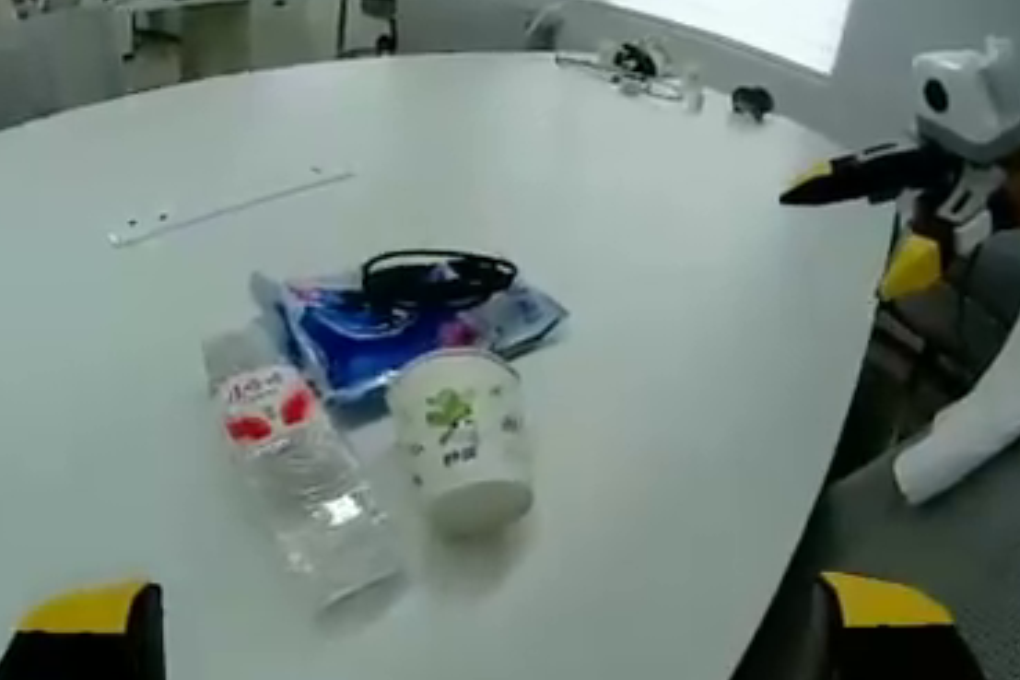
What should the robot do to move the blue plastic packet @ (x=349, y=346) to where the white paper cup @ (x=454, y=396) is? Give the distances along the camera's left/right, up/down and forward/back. 7.1 cm to the right; 2.4 cm down; 7.3 cm back
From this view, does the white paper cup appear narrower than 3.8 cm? nope
